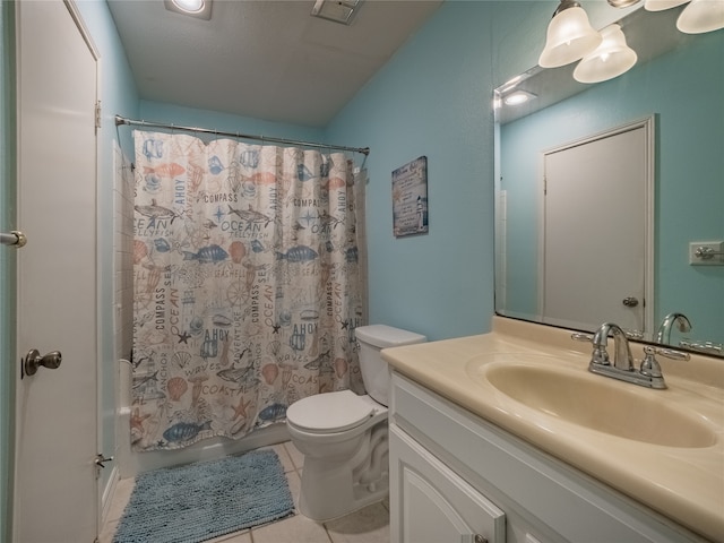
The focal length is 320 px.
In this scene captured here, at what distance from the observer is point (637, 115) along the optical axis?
855 mm

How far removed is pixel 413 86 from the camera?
1.69 metres

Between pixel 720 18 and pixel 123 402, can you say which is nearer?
pixel 720 18

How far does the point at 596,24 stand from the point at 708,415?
1048 millimetres

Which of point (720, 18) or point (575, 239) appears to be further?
point (575, 239)

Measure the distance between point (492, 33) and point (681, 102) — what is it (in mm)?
751

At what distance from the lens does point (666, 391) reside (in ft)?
2.31

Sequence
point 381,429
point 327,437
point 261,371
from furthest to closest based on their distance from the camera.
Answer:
point 261,371 > point 381,429 > point 327,437

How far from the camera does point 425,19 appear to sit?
1575mm

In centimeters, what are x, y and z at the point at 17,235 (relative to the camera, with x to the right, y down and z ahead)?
(-75, -8, 69)

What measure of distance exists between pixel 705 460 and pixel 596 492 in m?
0.15

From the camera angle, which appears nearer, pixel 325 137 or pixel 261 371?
pixel 261 371

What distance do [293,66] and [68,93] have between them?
1.26 meters

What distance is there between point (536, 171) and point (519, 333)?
581mm

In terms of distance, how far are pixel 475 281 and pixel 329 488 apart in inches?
45.3

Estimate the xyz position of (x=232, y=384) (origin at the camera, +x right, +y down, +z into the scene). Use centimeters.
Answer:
(-78, 68, 193)

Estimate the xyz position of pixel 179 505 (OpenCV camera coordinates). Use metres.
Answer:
(-0.87, 1.11, 1.51)

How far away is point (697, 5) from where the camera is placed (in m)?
0.75

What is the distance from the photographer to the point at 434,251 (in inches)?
61.9

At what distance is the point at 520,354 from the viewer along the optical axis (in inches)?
39.1

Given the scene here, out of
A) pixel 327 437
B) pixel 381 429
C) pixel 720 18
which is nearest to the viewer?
pixel 720 18

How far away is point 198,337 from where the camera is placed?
1.85 metres

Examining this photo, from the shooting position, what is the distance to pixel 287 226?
207 centimetres
